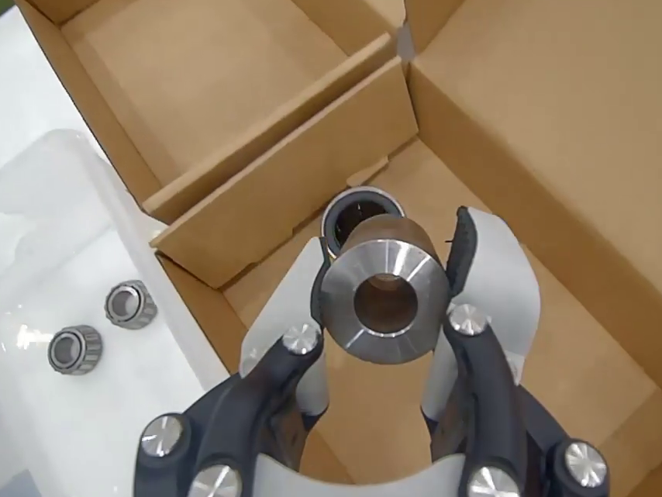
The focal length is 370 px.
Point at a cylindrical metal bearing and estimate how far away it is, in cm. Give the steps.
Location: (75, 350)
Edge pixels: (47, 350), (102, 350)
Apparent size = 102 - 47 = 55 px
Actual size ≈ 4.0 cm
Distance from the camera = focal length * actual size / apparent size = 370 * 4.0 / 55 = 26.9 cm
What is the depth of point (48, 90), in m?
0.359
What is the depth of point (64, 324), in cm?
29.5
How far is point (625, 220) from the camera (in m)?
0.193
